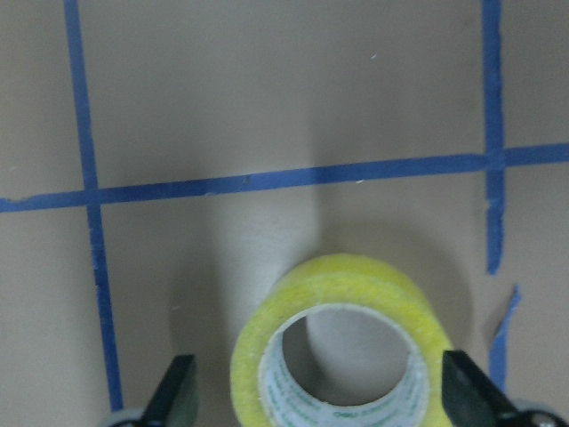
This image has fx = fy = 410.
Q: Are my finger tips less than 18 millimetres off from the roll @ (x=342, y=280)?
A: nope
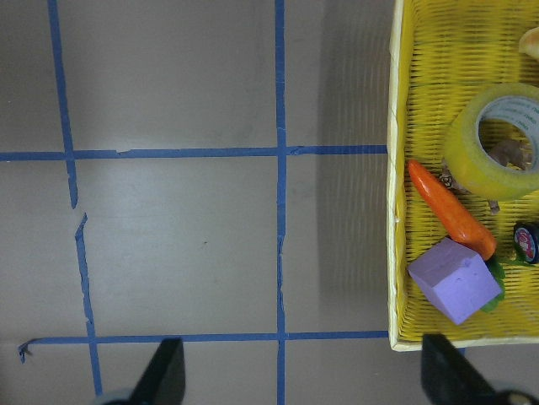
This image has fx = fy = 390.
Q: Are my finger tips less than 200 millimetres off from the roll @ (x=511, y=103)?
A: nope
